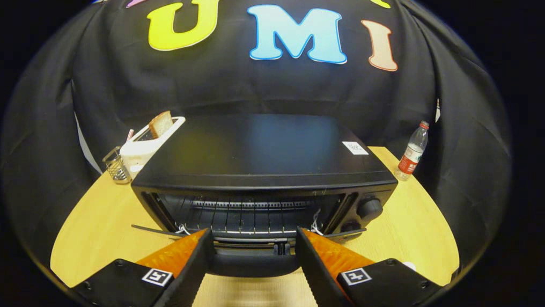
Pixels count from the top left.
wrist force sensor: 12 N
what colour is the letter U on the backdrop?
Yellow
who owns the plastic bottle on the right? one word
Unknown
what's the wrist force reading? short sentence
The wrist force sensor reads 12 N.
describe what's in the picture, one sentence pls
A gripper reaches toward a black toaster oven on a wooden table, with a bottle on the right, a white container on the left, and colourful letters on a dark curtain behind.
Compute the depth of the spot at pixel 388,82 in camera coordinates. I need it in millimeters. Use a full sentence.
Along the camera's viewing axis, the spot at pixel 388,82 is 581 millimetres out.
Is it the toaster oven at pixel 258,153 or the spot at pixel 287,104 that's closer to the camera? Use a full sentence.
Of the two, the toaster oven at pixel 258,153 and the spot at pixel 287,104, the one nearest the camera is the toaster oven at pixel 258,153.
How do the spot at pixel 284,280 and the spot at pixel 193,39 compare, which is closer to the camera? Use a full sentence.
Between the spot at pixel 284,280 and the spot at pixel 193,39, the one that comes first in depth is the spot at pixel 284,280.
